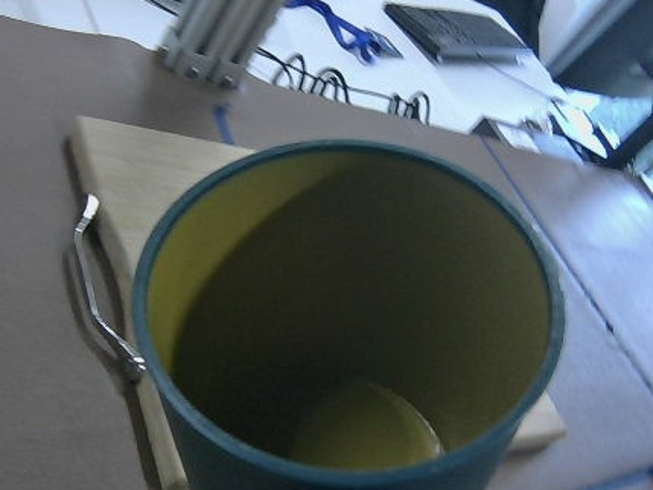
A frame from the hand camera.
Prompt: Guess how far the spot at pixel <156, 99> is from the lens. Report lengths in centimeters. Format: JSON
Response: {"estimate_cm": 53.0}

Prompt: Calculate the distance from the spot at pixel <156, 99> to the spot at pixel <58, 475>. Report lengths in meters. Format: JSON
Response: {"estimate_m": 0.304}

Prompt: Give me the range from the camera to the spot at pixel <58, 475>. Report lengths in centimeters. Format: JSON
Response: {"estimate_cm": 31.5}

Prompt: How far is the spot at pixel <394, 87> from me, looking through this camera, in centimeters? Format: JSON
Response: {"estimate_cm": 100.1}

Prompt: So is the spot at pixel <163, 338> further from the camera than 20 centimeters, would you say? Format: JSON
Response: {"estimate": false}

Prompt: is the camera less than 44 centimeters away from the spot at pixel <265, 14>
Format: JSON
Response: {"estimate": false}

